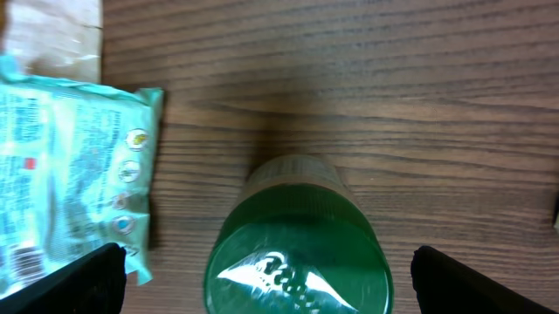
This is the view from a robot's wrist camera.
How far must I translate sideways so my jaws align with the teal packet @ (79, 126)? In cm, please. Round it. 9 centimetres left
Robot, how far forward along the gripper's axis is the teal packet @ (79, 126) from your fingertips? In cm, please. Round it. Approx. 5 centimetres
Tell me the gap between the fingertips and the bottle @ (298, 262). In cm, please. Round it. Approx. 1 centimetre
